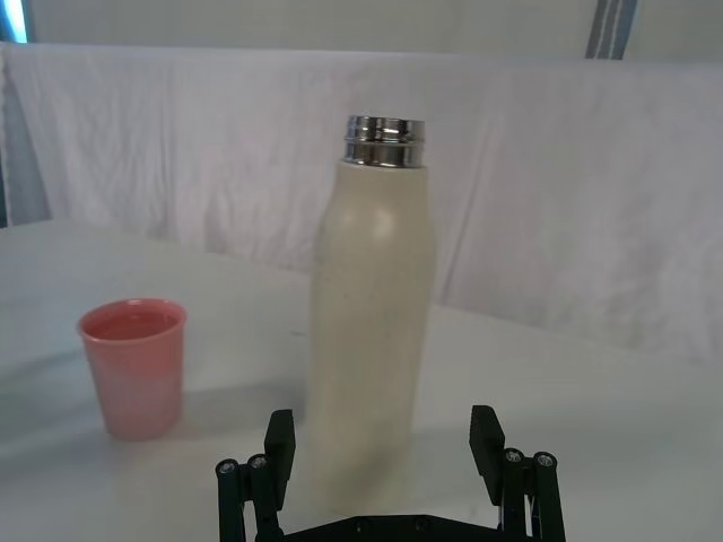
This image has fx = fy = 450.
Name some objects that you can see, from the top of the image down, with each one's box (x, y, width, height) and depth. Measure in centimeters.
1. white cloth curtain: [7, 46, 716, 316], 53.6 cm
2. cream metal bottle: [308, 116, 127, 398], 21.2 cm
3. pink plastic cup: [77, 299, 109, 141], 27.6 cm

